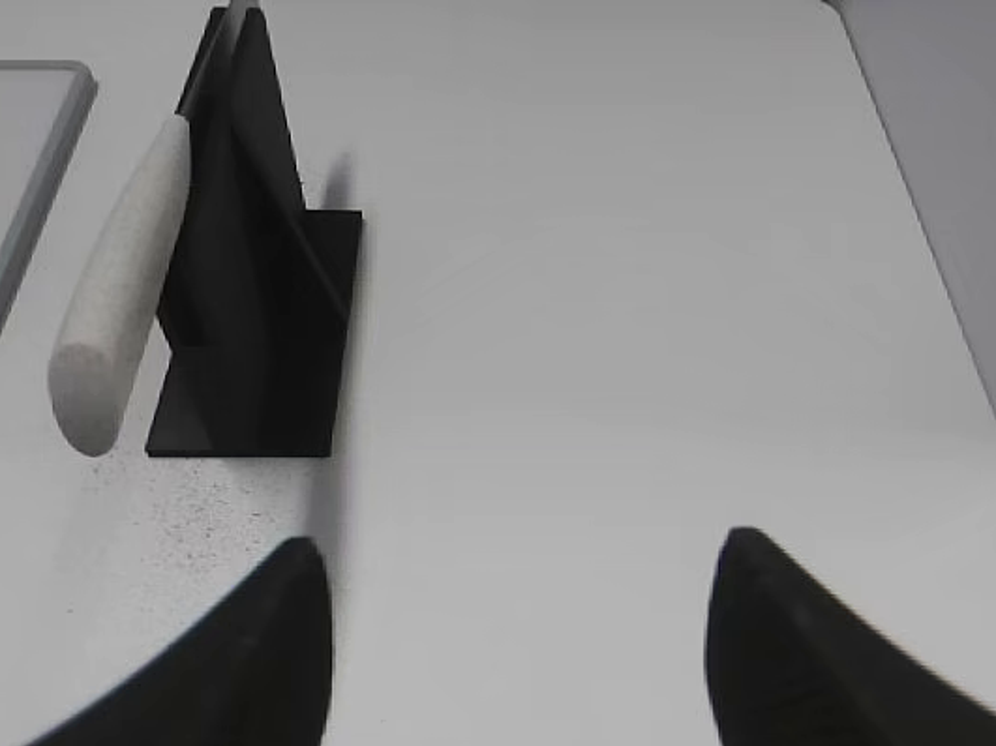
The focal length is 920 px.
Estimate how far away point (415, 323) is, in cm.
44.8
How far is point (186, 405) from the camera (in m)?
0.409
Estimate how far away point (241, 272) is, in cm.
36.5
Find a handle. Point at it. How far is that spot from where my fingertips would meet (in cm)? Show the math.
Where the fingertips would meet: pixel (525, 608), depth ≈ 12.1 cm
Handle: pixel (111, 310), depth ≈ 25.2 cm
Forward = object depth - fingertip depth = 25.2 - 12.1 = 13.1 cm
Right of the fingertips ≈ -11.4 cm
Down from the fingertips ≈ -5.4 cm
Total distance = sqrt(forward^2 + right^2 + down^2) = sqrt(13.1^2 + (-11.4)^2 + (-5.4)^2) = 18.2 cm
